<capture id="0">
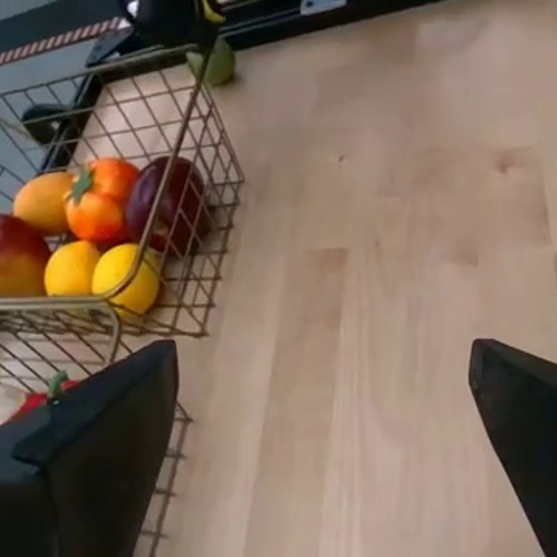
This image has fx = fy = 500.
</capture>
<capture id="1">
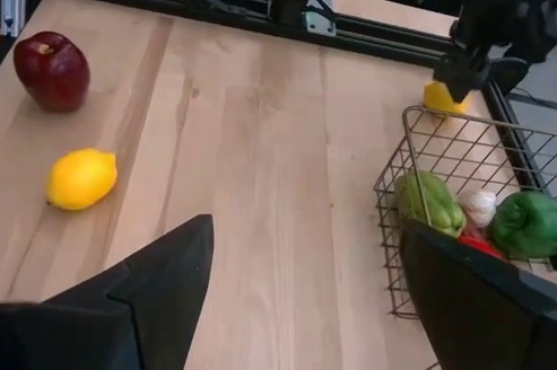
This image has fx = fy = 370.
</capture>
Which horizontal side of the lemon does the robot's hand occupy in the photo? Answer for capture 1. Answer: right
